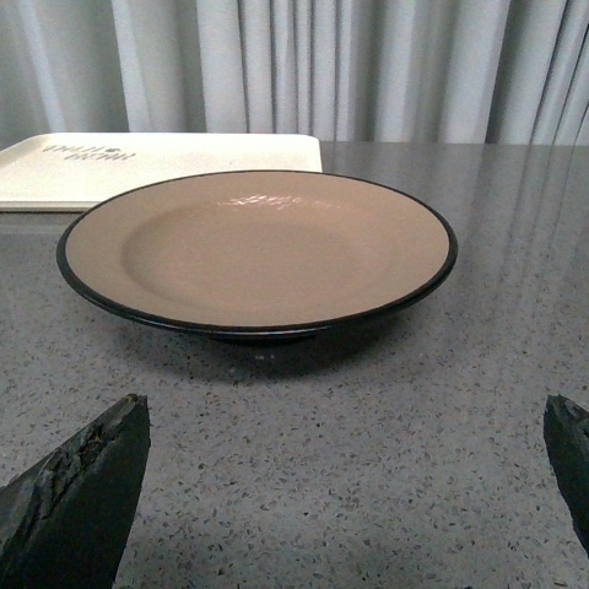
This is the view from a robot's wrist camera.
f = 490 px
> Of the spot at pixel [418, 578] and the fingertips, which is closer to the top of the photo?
The fingertips.
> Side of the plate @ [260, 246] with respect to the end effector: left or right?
Left.
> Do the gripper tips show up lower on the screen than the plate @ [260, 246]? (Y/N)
Y.
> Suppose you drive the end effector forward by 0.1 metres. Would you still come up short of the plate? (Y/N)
Y.
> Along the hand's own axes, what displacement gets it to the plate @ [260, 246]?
Left 0.033 metres, down 0.065 metres, forward 0.230 metres.
